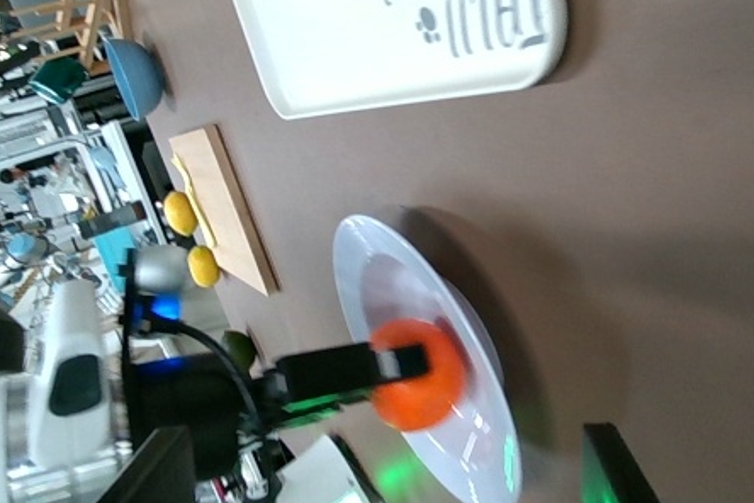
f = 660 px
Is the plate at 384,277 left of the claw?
yes
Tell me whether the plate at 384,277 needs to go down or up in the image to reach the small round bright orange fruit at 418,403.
down
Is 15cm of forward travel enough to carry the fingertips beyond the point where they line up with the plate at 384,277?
no
